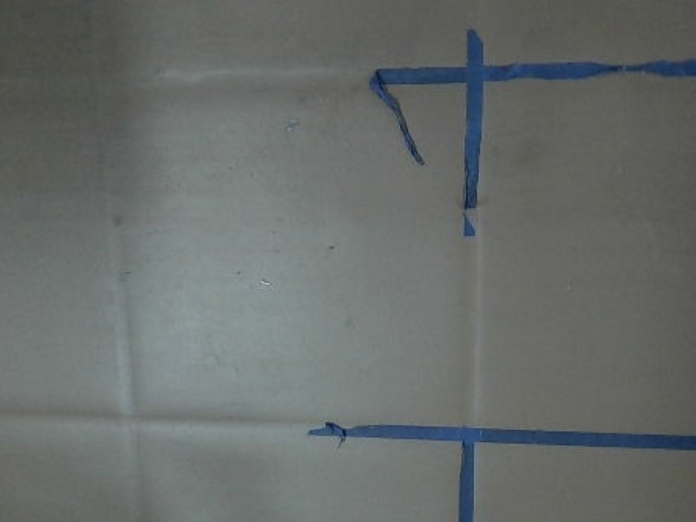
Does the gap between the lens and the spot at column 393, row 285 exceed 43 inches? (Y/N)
N

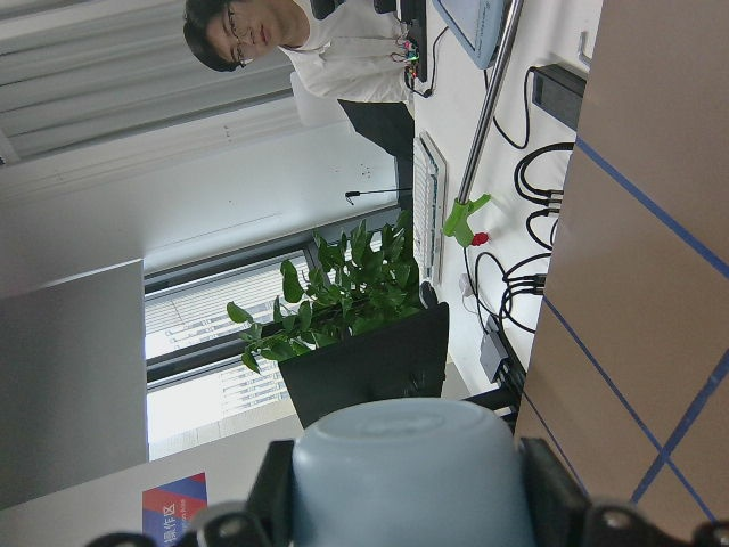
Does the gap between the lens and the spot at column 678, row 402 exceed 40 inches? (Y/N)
N

